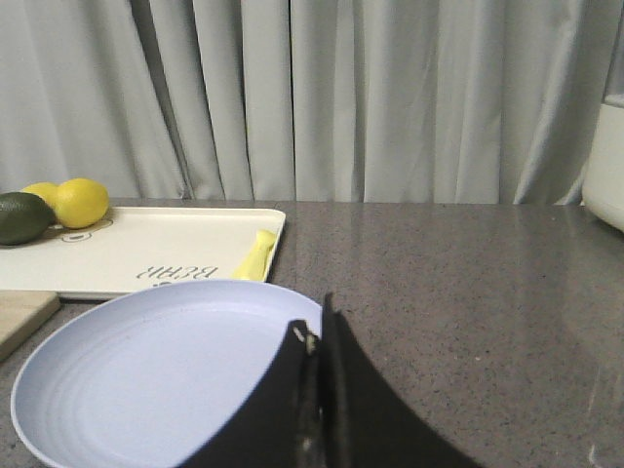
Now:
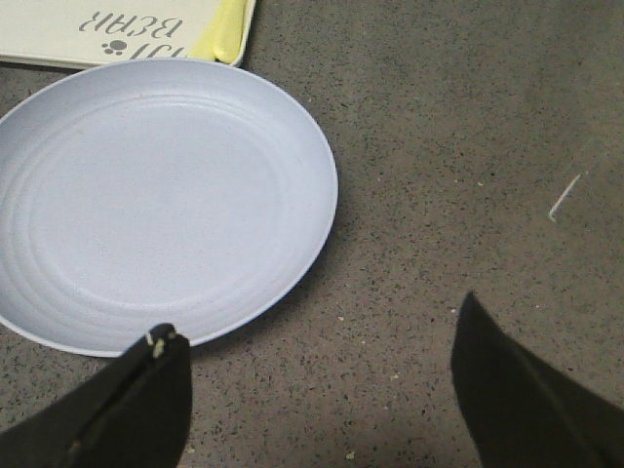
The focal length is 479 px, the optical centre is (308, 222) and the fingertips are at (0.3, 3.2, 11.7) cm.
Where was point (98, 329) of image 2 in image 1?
out of view
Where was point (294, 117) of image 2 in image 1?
[308, 312]
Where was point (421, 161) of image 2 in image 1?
[422, 345]
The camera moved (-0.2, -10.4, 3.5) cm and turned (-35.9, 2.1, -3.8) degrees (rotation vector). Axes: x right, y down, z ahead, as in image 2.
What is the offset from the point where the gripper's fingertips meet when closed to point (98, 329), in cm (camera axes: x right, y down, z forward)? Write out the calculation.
Match in image 1: out of view, so can't triangulate
Depth by eye ≈ 25.9 cm
Right of the camera ≈ -11.2 cm
Down from the camera ≈ 5.7 cm
Offset = (right, down, depth) − fingertips = (-11.2, 5.7, 25.9) − (0.3, 3.2, 11.7) = (-11.5, 2.5, 14.2) cm
If I closed now, would that point be between the fingertips? no
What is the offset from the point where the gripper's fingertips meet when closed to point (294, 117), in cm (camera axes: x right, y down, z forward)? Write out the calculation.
Match in image 1: (308, 312)
Lens distortion: small
With the camera's turn undone = (308, 312) rotated by (35.9, -2.1, 3.8) degrees = (293, -5)
Parallax in y = -5 − 117 = -122 px
Pixels from centre = -5 − 222 = -227 px
Depth = (focal length × move down − pixels from centre × move ahead) / parallax = (479 × (-10.4) − (-227) × 3.5) / (-122) = (-4981.6 − (-794.5)) / (-122) = -4187.1 / (-122) = 34.3 cm
Right of the camera = (x − centre x) × depth / focal length = (294 − 308) × 34.3 / 479 = -1.0 cm
Down from the camera = (y − centre y) × depth / focal length = (117 − 222) × 34.3 / 479 = -7.5 cm
Offset = (right, down, depth) − fingertips = (-1.0, -7.5, 34.3) − (0.3, 3.2, 11.7) = (-1.3, -10.7, 22.6) cm
If I closed now, would that point be between the fingertips? no
